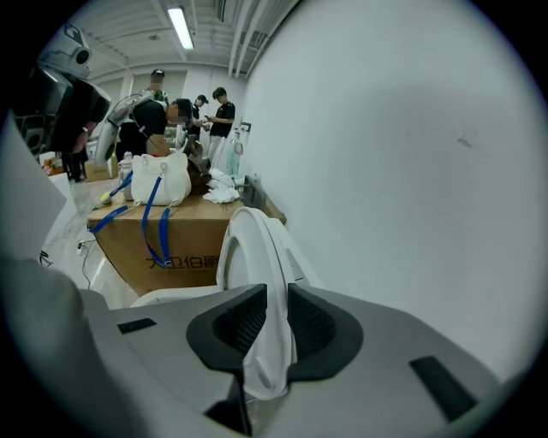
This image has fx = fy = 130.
Is the camera closer to the spot at column 275, row 125 than to the spot at column 212, row 196? -> no
Which lies at the greater depth: the spot at column 336, row 168 or the spot at column 259, row 168? -> I think the spot at column 259, row 168.
Estimate how far from the lens the spot at column 330, row 163 is. (Unit: inches) Round it. -> The depth is 13 in.
Give the depth of the spot at column 218, row 245 relative to the camera. (Unit: inches) Round it. -> Depth: 21 in.
Estimate how far from the lens the spot at column 364, row 275 is. (Unit: inches) Round it. -> That's 9 in.
The spot at column 212, row 196 and the spot at column 336, row 168: distance in inches? Round it. -> About 20 in.
Q: distance between the spot at column 330, row 163 and the spot at column 275, row 125 in inches? Round it. -> About 24 in apart.
